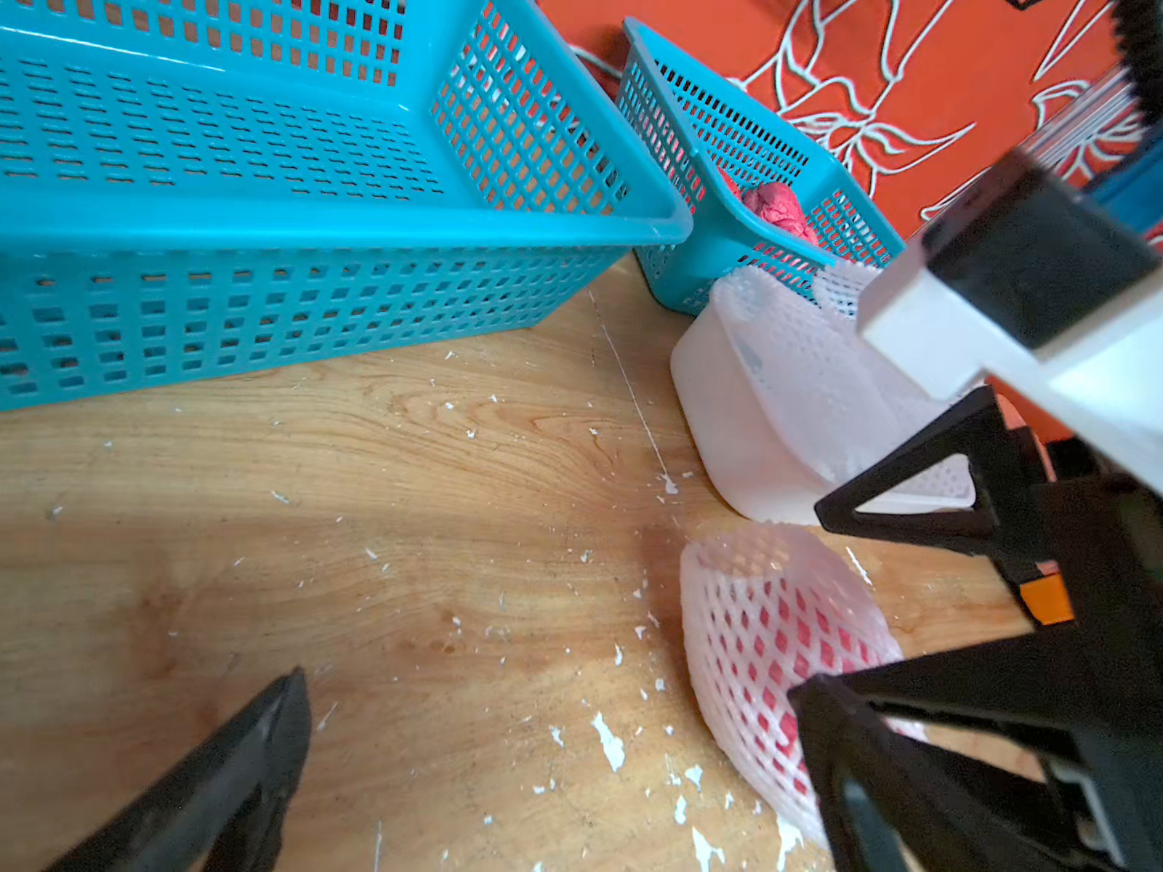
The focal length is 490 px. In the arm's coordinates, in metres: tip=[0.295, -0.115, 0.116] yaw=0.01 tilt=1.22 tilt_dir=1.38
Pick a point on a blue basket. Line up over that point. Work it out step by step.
Blue basket: pixel (401, 128)
Spot straight below the gripper: (411, 765)
Offset right in the picture ≈ -0.080 m
Offset up in the picture ≈ 0.352 m
Picture right, in the arm's axes = (cos(yaw), sin(yaw)) = (cos(0.01), sin(0.01)) = (1.000, 0.010)
Picture up, in the arm's axes = (-sin(yaw), cos(yaw)) = (-0.010, 1.000)
Move = offset right × picture right + offset up × picture up = -0.080 × (1.000, 0.010) + 0.352 × (-0.010, 1.000) = (-0.084, 0.351) m
Target = tip + move = (0.295, -0.115) + (-0.084, 0.351) = (0.211, 0.236) m
Distance to move = √((-0.084)² + 0.351²) = 0.361 m
Lined up already (within 0.02 m)? 0.361 ≥ 0.02, so no
